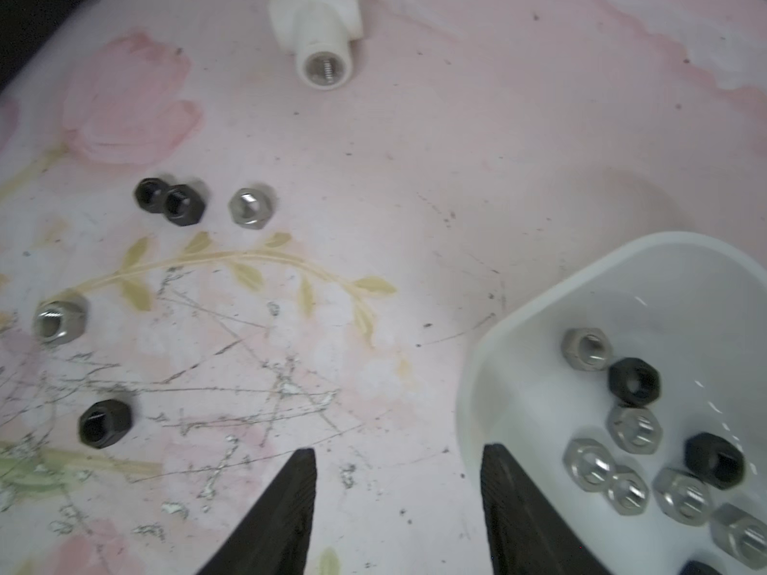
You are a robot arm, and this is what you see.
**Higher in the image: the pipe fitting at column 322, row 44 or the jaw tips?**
The pipe fitting at column 322, row 44 is higher in the image.

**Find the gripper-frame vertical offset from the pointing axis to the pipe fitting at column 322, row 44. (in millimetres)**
Move the gripper 124mm up.

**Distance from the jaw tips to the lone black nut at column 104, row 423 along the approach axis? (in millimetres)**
About 83mm along the axis.

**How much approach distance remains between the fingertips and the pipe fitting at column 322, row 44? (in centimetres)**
About 21.0cm.

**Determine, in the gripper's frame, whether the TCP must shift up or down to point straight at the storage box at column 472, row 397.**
Shift down.

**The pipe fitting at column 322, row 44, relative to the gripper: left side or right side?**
Left.

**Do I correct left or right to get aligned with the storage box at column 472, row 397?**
It's right for the storage box at column 472, row 397.

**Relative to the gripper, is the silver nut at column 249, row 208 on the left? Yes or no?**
yes

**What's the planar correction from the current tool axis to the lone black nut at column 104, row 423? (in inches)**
Move 7.4in to the left and 3.2in down.

